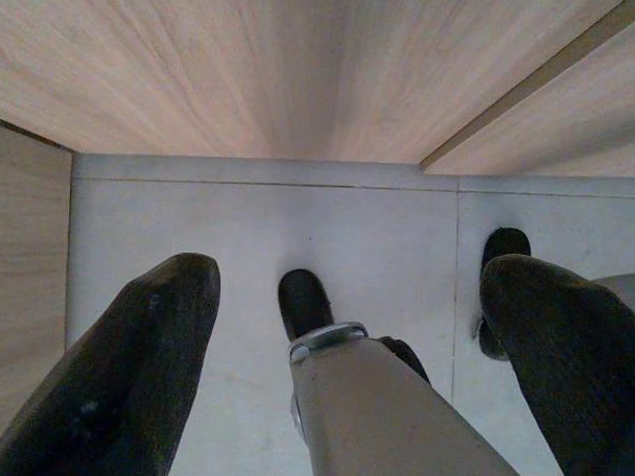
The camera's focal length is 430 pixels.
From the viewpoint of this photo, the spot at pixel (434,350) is 64.2 cm away.
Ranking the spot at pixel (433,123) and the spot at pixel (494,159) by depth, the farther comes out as the spot at pixel (494,159).
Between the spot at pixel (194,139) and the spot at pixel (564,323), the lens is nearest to the spot at pixel (564,323).
